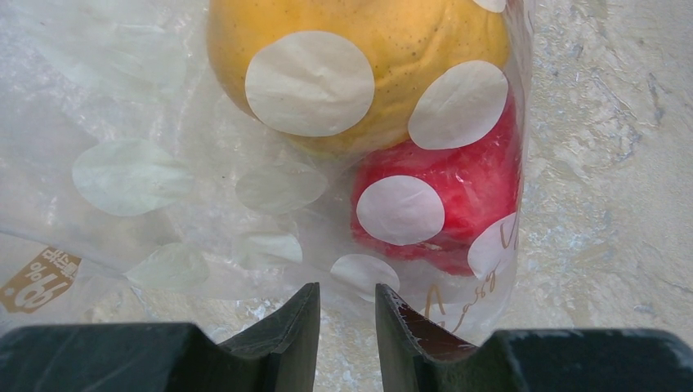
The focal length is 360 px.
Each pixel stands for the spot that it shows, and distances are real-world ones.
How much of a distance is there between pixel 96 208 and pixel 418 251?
17.2 cm

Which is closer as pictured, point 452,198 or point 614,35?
point 452,198

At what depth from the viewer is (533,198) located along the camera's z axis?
0.644 feet

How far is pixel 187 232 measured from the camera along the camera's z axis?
0.629 feet

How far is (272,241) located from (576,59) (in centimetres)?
19.4

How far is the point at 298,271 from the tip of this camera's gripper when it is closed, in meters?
0.049

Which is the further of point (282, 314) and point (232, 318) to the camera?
point (232, 318)

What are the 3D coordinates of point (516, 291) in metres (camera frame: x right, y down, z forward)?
(0.092, 0.051, 0.198)

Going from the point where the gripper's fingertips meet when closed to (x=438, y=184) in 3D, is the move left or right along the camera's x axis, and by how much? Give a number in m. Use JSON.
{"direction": "right", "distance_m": 0.030}

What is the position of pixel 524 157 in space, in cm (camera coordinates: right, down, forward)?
(9.3, -2.3, 19.2)

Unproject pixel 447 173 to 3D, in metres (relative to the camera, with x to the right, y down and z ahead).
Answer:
(0.030, -0.009, 0.113)

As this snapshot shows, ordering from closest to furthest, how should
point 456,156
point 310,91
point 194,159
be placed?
point 310,91, point 456,156, point 194,159

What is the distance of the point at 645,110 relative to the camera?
19.5 centimetres

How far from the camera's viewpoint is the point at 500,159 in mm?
115

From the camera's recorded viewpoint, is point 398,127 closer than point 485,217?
Yes

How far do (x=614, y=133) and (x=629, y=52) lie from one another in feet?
0.148

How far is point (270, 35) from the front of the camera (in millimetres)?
81

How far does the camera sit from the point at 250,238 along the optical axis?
0.620 ft

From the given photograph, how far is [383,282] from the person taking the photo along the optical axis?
0.154m

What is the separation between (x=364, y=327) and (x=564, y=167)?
5.63 inches

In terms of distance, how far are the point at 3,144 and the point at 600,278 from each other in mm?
333

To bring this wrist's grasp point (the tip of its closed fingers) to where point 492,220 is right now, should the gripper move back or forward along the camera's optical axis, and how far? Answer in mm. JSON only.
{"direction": "back", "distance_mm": 25}

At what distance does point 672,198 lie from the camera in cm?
19.7

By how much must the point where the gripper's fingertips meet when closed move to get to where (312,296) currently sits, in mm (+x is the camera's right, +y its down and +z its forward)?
(-12, -3, -24)

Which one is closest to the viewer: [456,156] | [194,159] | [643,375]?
[643,375]

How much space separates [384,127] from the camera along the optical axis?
0.318 feet

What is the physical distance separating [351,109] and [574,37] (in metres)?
0.174
